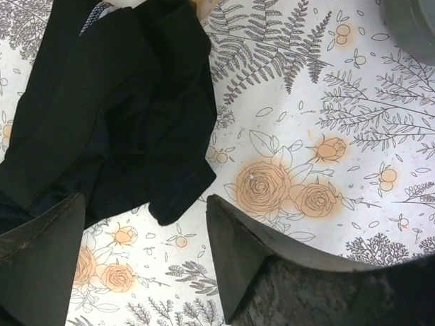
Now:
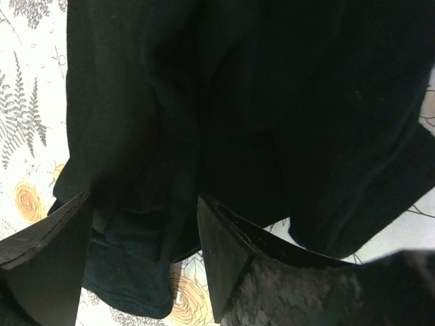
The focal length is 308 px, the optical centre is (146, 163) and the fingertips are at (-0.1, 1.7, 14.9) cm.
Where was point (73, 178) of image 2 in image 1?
[9, 171]
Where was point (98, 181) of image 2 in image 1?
[32, 173]
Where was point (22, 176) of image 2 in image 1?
out of view
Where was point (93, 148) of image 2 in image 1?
[34, 151]
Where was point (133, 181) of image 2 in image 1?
[60, 176]
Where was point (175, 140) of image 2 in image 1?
[92, 154]
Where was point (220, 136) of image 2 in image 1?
[118, 155]
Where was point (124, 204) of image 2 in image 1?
[50, 189]
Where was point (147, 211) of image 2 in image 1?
[69, 194]
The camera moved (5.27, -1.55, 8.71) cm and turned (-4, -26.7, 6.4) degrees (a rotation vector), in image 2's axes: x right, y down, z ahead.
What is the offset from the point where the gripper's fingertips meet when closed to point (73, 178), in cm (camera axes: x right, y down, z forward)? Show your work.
Match in image 1: (9, 171)
Lens distortion: small
Corrected for the turn = (9, 171) rotated by (4, 26.7, -6.4) degrees = (161, 156)
Disparity in x = 161 - 73 = 88 px
Pixels from centre = 161 - 146 = 15 px
Depth = (focal length × move right - pixels from centre × move ahead) / disparity = (308 × 5.27 - 15 × 8.71) / 88 = (1623.16 - 130.65) / 88 = 1492.51 / 88 = 17.0 cm
Right of the camera = (x - centre x) × depth / focal length = (73 - 146) × 17.0 / 308 = -4.0 cm
Down from the camera = (y - centre y) × depth / focal length = (178 - 163) × 17.0 / 308 = 0.8 cm
Offset = (right, down, depth) - fingertips = (-4.0, 0.8, 17.0) - (-0.1, 1.7, 14.9) = (-3.9, -0.9, 2.1) cm
If I closed now, would that point be between the fingertips? no
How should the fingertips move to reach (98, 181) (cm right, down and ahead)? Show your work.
Match in image 1: (32, 173)
Lens distortion: small
Corrected for the turn = (32, 173) rotated by (4, 26.7, -6.4) degrees = (181, 155)
Disparity in x = 181 - 98 = 83 px
Pixels from centre = 181 - 146 = 35 px
Depth = (focal length × move right - pixels from centre × move ahead) / disparity = (308 × 5.27 - 35 × 8.71) / 83 = (1623.16 - 304.85) / 83 = 1318.31 / 83 = 15.9 cm
Right of the camera = (x - centre x) × depth / focal length = (98 - 146) × 15.9 / 308 = -2.5 cm
Down from the camera = (y - centre y) × depth / focal length = (181 - 163) × 15.9 / 308 = 0.9 cm
Offset = (right, down, depth) - fingertips = (-2.5, 0.9, 15.9) - (-0.1, 1.7, 14.9) = (-2.4, -0.8, 1.0) cm
If I closed now, would that point be between the fingertips? maybe
